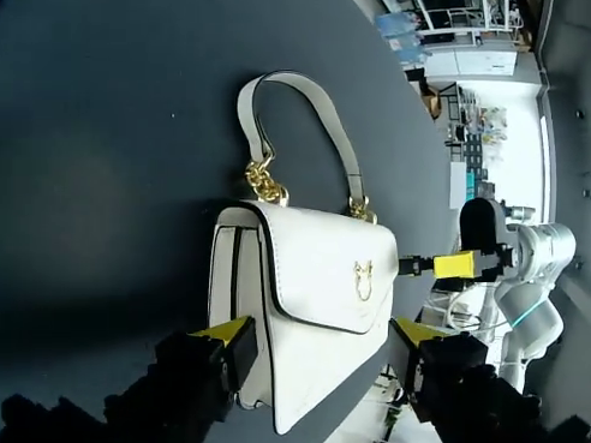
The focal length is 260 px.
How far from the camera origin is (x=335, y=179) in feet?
0.85

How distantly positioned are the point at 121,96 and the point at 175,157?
49mm

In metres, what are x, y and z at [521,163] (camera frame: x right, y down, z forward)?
(4.729, -1.312, 3.688)

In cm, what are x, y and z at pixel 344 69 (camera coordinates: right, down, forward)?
(5.4, -18.4, 26.2)

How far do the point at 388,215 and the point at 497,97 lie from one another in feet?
19.37

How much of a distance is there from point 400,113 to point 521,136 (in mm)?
5869

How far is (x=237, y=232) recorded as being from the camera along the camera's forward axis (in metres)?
0.14

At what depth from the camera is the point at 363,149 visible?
1.010 ft

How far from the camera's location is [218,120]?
0.15m

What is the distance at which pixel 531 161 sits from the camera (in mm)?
3534

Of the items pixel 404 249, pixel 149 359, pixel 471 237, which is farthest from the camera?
pixel 404 249

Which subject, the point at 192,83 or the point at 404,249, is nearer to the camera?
the point at 192,83

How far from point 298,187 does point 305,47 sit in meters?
0.14

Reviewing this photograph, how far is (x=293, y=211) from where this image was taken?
14.7 cm

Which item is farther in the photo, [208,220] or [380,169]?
[380,169]

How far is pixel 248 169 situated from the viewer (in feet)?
0.54

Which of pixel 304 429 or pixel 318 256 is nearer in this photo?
pixel 318 256

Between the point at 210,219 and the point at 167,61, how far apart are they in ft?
0.33

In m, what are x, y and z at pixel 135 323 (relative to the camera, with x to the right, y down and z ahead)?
(-0.088, 0.053, 0.110)

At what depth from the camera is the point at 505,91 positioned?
340.3 cm

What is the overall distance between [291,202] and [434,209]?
74.7cm

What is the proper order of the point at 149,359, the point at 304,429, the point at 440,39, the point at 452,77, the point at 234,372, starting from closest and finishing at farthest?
the point at 234,372 → the point at 149,359 → the point at 304,429 → the point at 440,39 → the point at 452,77

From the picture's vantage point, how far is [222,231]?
0.14 metres
